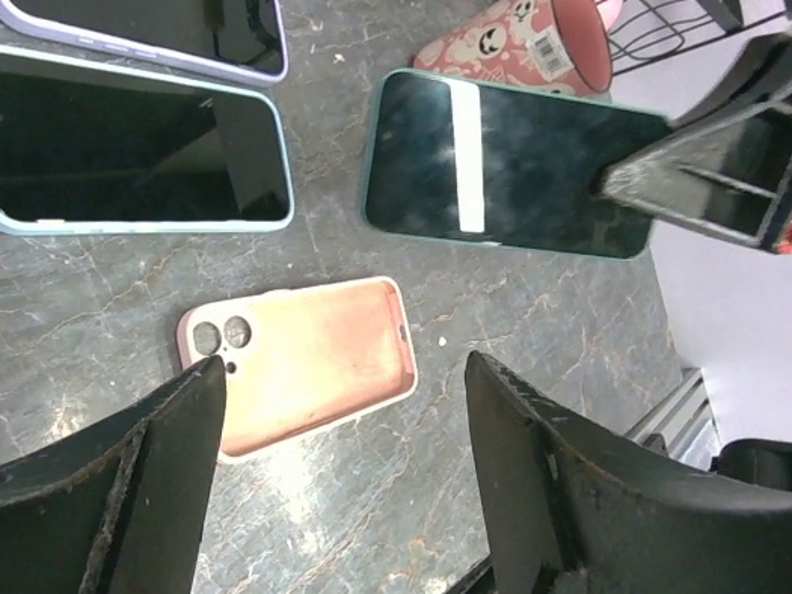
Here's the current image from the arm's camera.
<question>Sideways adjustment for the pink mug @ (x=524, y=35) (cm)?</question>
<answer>11.0 cm to the right, roughly.</answer>
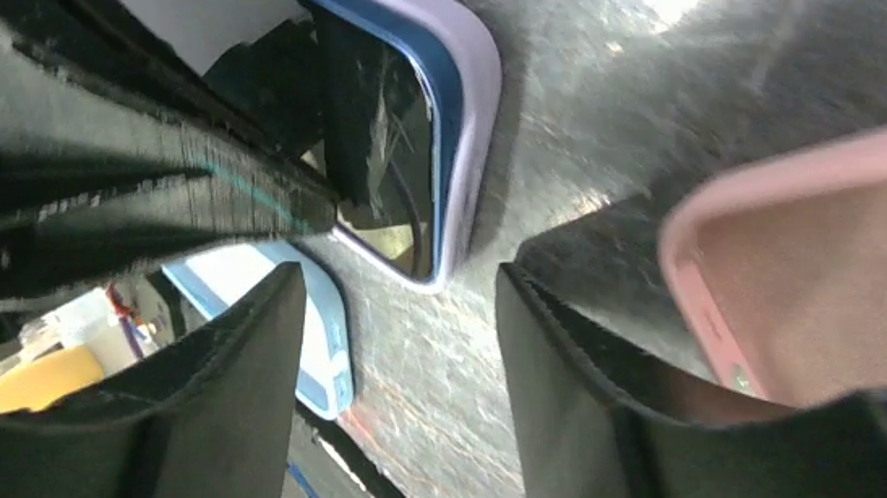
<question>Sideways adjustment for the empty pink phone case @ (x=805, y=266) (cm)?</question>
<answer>6.3 cm to the right, roughly.</answer>
